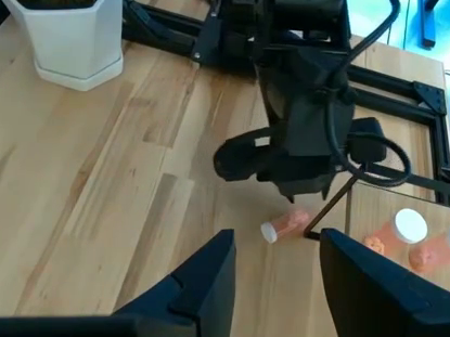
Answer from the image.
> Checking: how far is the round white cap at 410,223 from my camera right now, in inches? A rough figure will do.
Its depth is about 11 in.
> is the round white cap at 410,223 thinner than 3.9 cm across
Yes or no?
Yes
